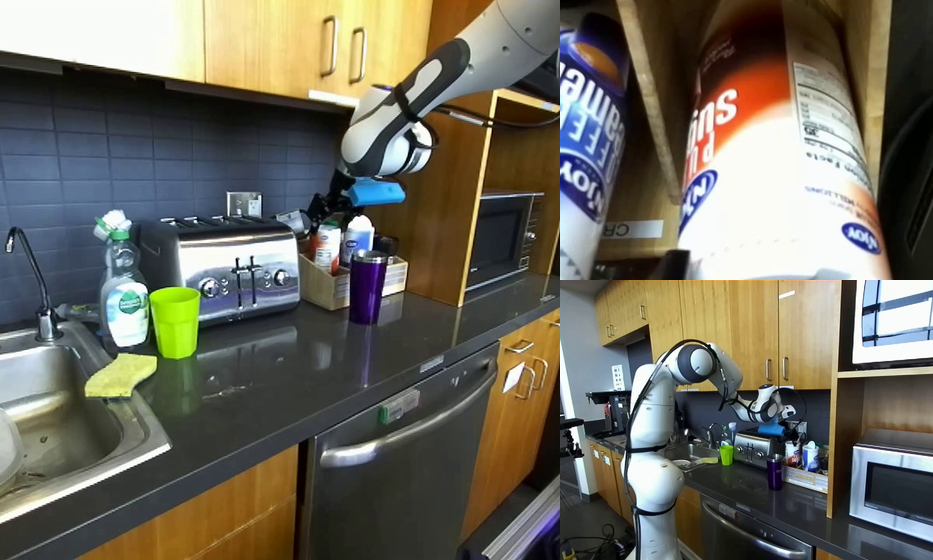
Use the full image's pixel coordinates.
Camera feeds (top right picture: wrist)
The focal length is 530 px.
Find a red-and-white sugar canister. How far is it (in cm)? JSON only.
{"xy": [783, 137], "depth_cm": 18.4}
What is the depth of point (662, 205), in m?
0.29
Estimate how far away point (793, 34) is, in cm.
23.1
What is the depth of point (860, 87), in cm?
22.3
